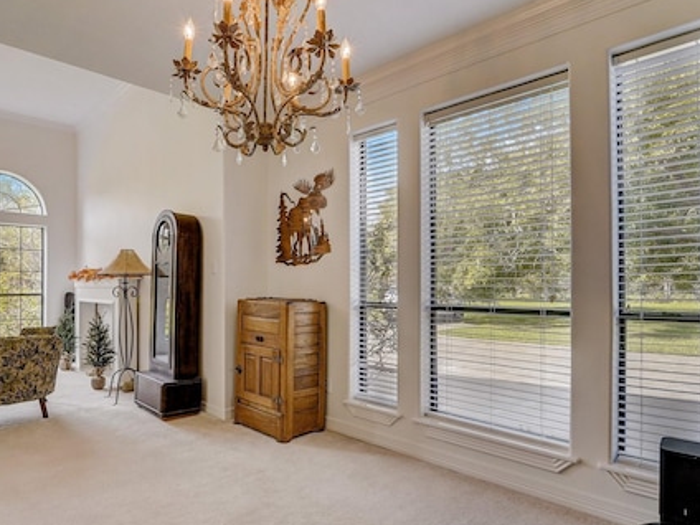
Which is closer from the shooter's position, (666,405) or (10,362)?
(666,405)

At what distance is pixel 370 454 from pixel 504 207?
1.98 m

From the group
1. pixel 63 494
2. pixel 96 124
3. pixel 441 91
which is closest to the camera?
pixel 63 494

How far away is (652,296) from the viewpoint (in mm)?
2626

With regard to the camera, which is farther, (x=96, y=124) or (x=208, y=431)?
(x=96, y=124)

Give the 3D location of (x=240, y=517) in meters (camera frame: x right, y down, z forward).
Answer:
(-0.60, 1.39, 2.35)

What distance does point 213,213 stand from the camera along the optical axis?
169 inches

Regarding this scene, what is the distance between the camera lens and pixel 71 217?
690 centimetres

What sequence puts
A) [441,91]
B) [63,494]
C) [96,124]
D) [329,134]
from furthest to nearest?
[96,124]
[329,134]
[441,91]
[63,494]

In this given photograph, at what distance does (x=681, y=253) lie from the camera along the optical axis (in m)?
2.56

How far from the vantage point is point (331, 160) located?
156 inches

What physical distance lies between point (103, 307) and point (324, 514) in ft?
16.4

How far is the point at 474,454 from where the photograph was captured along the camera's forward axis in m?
3.11

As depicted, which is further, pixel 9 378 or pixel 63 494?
pixel 9 378

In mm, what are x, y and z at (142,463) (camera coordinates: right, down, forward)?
(-1476, 1426, 2989)

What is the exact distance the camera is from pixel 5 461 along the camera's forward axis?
2.89 meters

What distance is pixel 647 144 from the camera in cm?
266

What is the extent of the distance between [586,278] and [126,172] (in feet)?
17.7

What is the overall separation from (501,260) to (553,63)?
1.20 meters

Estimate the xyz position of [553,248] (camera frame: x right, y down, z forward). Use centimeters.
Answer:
(119, -8, 293)

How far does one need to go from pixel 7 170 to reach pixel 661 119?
7.69 m

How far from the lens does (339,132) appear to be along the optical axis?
12.8ft

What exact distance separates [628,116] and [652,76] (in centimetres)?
21
